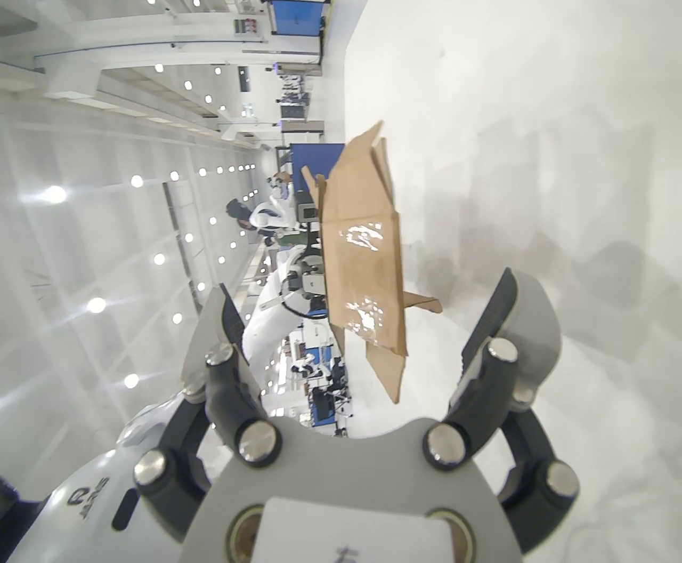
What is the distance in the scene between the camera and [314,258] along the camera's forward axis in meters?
0.345

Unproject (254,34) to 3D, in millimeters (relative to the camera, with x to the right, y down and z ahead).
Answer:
(-1577, -3907, 3957)

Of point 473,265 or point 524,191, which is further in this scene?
point 473,265

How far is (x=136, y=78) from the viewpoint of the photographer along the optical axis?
14.118 ft

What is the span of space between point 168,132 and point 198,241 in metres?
2.511

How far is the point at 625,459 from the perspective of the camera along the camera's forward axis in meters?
0.112

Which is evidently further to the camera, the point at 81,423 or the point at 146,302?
the point at 146,302

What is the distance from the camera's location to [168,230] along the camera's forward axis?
5402 mm

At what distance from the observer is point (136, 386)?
429.9cm

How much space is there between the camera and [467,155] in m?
0.214

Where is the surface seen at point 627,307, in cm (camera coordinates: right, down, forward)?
(12.6, 1.5, 11.2)

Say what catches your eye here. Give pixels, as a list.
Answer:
- carton [362,257]

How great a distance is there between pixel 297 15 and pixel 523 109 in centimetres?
561.2

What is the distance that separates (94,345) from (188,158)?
4583 mm

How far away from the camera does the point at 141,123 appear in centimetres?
486.7

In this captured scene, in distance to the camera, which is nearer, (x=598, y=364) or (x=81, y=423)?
(x=598, y=364)

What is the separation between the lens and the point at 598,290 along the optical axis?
125mm

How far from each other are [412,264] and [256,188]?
6.998 metres
